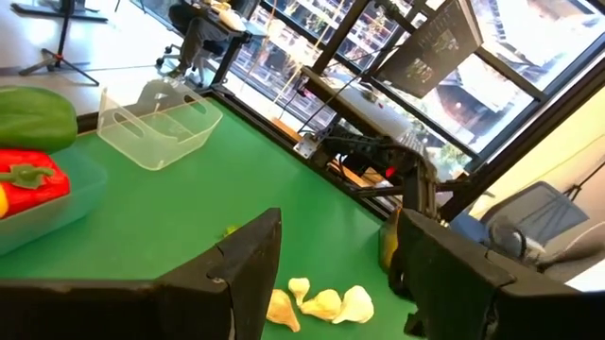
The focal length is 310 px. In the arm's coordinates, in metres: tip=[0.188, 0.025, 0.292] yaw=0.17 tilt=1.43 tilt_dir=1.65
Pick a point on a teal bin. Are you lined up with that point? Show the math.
Teal bin: pixel (24, 227)
Spot straight below the gripper: below the picture
Offset right in the picture ≈ -0.175 m
Offset up in the picture ≈ 0.151 m
Picture right, in the arm's axes = (cos(yaw), sin(yaw)) = (cos(0.17), sin(0.17)) = (0.986, 0.169)
Picture up, in the arm's axes = (-sin(yaw), cos(yaw)) = (-0.169, 0.986)
Move = offset right * picture right + offset up * picture up = -0.175 * (0.986, 0.169) + 0.151 * (-0.169, 0.986) = (-0.198, 0.119) m
Goal = tip + move = (0.188, 0.025) + (-0.198, 0.119) = (-0.010, 0.144) m
Length of the move = sqrt((-0.198)^2 + 0.119^2) = 0.231 m
Lined up (within 0.02 m)? 0.231 >= 0.02, so no
